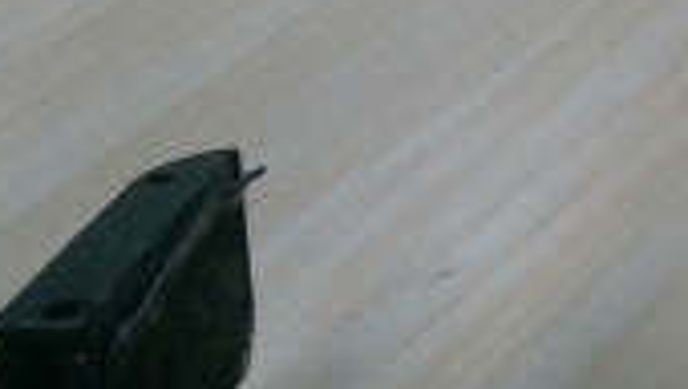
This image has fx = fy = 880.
Question: Pixel (321, 30) to pixel (467, 79), how far? (Unit: cm) No need to be exact.
Answer: Approximately 3 centimetres

Question: How far from the camera would you say pixel (467, 79) is? (Unit: cm) No need to be exact.
Answer: Approximately 15 centimetres

Question: Tell me the distance from the camera to pixel (321, 30). (Unit: cm) No need to be exact.
Answer: Approximately 16 centimetres

Question: Please tell me the depth of pixel (325, 366) as seen from the camera. (Unit: cm) No need to be exact.
Answer: Approximately 13 centimetres

Question: the depth at pixel (394, 346)? (Unit: cm) No need to be exact.
Answer: Approximately 13 centimetres

Question: Say the depth of pixel (681, 374). (Unit: cm) No need to be exact.
Answer: Approximately 12 centimetres

